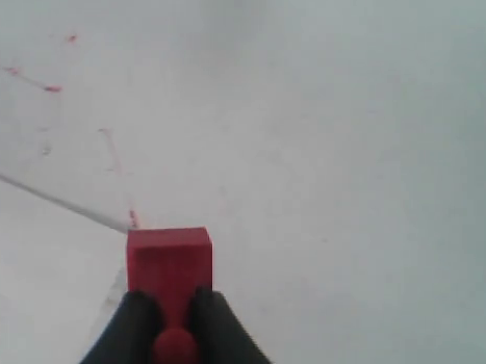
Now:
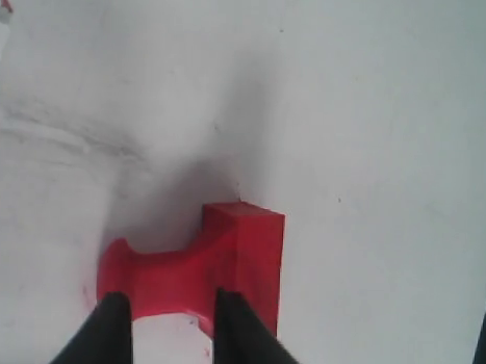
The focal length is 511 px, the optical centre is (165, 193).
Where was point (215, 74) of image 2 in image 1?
[269, 272]
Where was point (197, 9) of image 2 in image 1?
[259, 229]
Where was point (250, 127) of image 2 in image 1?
[294, 312]
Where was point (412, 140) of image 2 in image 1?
[442, 335]
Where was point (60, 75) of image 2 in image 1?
hidden
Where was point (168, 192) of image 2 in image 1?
hidden
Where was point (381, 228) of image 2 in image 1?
out of view
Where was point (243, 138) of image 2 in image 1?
[287, 320]
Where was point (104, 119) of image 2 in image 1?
hidden
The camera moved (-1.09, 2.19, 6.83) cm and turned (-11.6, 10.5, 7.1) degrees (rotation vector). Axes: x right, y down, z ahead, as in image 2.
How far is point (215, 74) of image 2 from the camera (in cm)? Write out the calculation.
Match in image 1: (269, 272)
Lens distortion: small
Corrected for the turn = (269, 272) rotated by (11.6, -10.5, -7.1) degrees = (176, 160)
Shift in y = 160 − 74 = 86 px
Pixels from centre = 160 − 193 = -33 px
Depth = (focal length × move down − pixels from centre × move ahead) ÷ shift = (511 × 2.19 − (-33) × 6.83) ÷ 86 = (1119.09 − (-225.39)) ÷ 86 = 1344.48 ÷ 86 = 15.6 cm
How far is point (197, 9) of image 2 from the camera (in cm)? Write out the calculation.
Match in image 1: (259, 229)
Lens distortion: small
Corrected for the turn = (259, 229) rotated by (11.6, -10.5, -7.1) degrees = (162, 119)
Shift in y = 119 − 9 = 110 px
Pixels from centre = 119 − 193 = -74 px
Depth = (focal length × move down − pixels from centre × move ahead) ÷ shift = (511 × 2.19 − (-74) × 6.83) ÷ 110 = (1119.09 − (-505.42)) ÷ 110 = 1624.51 ÷ 110 = 14.8 cm
